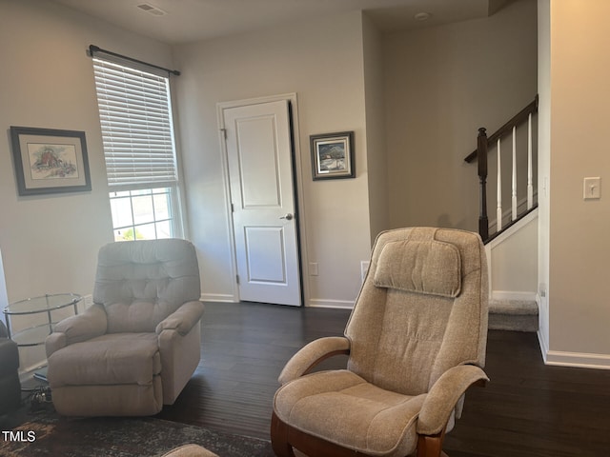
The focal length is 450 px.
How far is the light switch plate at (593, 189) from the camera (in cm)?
267.6
